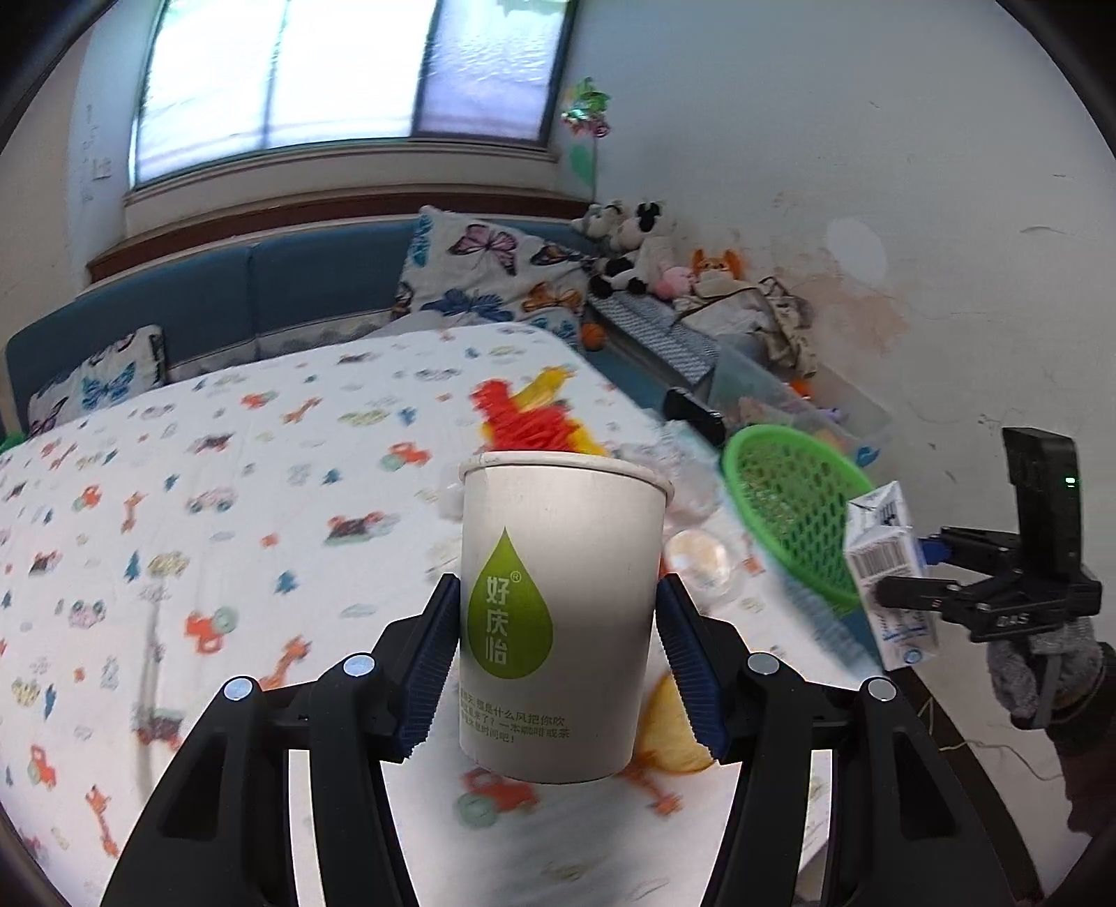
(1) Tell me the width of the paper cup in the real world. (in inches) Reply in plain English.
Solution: Close to 1.9 inches.
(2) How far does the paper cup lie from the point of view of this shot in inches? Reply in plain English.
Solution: Approximately 3.8 inches.
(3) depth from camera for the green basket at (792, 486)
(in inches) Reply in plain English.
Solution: I'd say 21.4 inches.
